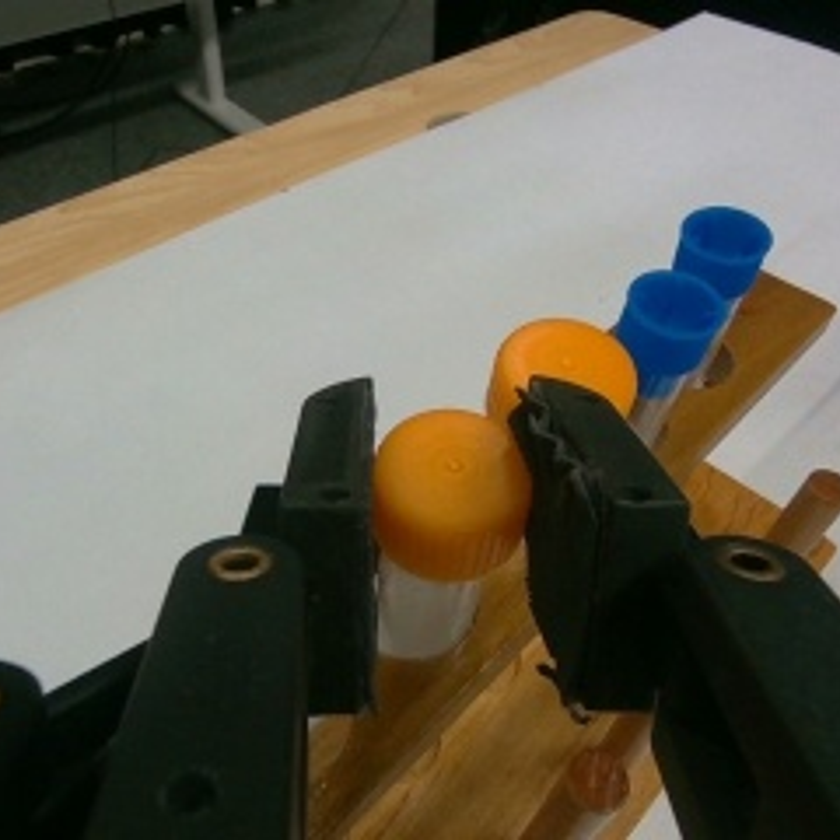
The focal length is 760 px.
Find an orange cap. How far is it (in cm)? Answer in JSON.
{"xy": [453, 484], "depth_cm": 8.4}
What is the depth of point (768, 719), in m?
0.053
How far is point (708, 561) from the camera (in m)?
0.070
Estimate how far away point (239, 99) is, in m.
1.840
